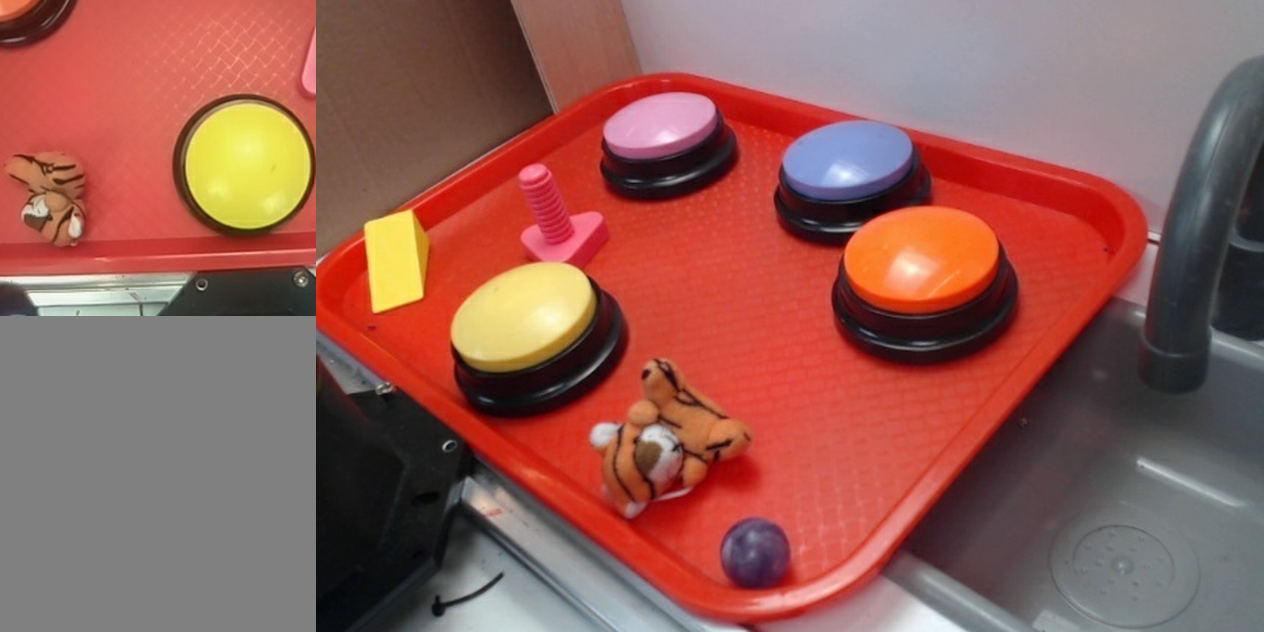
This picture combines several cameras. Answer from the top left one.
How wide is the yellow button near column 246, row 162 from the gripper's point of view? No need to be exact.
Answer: 80 mm
